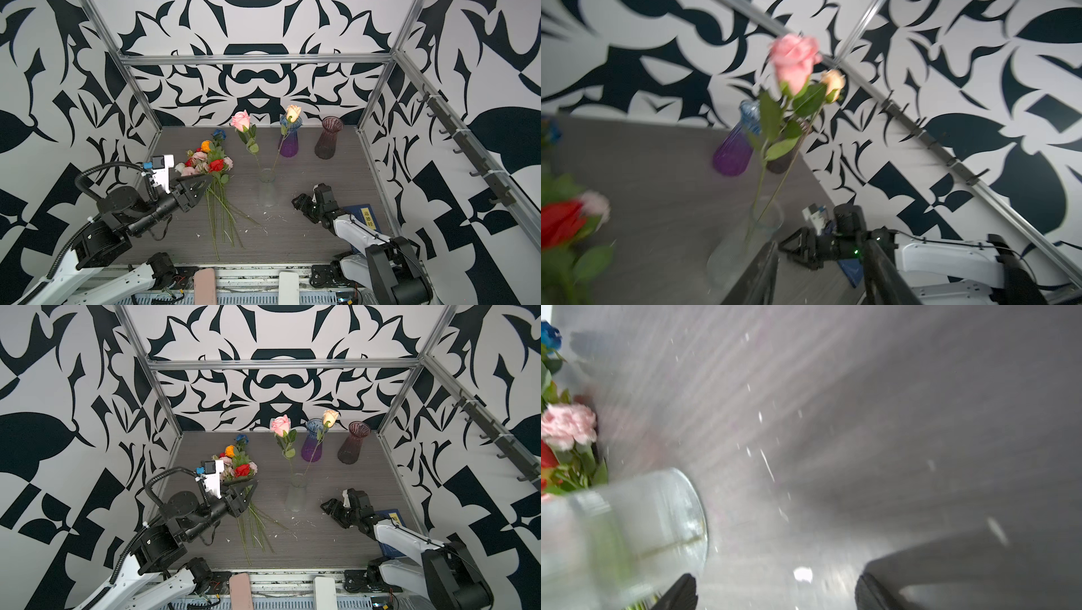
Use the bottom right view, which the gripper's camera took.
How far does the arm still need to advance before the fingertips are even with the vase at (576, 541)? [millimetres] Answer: 32 mm
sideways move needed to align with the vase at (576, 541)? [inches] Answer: Left 4.5 in
